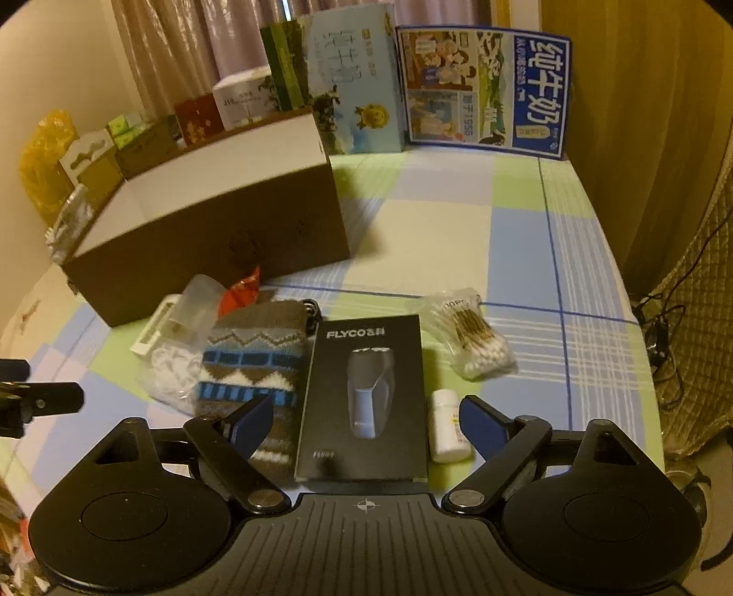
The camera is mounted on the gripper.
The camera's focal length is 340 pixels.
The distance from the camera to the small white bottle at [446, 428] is 209 millimeters.
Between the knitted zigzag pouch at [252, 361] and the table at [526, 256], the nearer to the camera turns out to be the knitted zigzag pouch.
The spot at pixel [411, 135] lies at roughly 549 millimeters from the camera.
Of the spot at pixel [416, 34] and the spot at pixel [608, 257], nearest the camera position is the spot at pixel [608, 257].
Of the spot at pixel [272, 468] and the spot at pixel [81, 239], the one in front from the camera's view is the spot at pixel [272, 468].
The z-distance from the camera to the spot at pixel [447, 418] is 214 millimeters.
